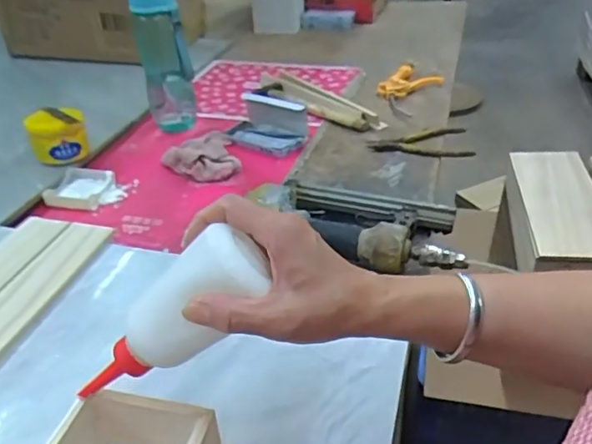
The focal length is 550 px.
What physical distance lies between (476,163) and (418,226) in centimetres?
190.8

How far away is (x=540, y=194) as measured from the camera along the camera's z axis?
2.500ft

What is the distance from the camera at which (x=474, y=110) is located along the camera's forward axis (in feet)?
8.706

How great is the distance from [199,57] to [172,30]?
0.426 m

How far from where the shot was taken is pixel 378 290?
13.94 inches

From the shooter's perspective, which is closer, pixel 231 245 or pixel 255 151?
pixel 231 245

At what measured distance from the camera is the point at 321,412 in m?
0.437

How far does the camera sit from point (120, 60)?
1.187 meters

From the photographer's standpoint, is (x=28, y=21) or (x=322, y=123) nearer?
(x=322, y=123)

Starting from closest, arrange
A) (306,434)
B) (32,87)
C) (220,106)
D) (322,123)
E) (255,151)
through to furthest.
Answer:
(306,434)
(255,151)
(322,123)
(220,106)
(32,87)

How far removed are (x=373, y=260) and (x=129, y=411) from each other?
283mm

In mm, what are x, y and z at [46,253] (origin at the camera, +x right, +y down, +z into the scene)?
(-283, 36, 619)

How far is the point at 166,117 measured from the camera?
3.113ft

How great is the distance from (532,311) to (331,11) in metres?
1.254

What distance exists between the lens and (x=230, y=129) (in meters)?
0.894

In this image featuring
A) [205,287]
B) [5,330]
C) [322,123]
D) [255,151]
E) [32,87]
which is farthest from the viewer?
[32,87]

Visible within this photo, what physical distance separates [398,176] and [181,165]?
31.3cm

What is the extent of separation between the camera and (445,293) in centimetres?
35.8

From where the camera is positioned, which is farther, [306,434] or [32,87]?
[32,87]

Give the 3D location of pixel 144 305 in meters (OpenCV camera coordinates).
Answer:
(-0.099, 0.055, 0.356)

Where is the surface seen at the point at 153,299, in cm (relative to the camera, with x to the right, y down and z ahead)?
(-9.3, 5.0, 35.4)

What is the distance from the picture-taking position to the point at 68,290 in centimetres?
56.0

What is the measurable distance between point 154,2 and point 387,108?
418 mm
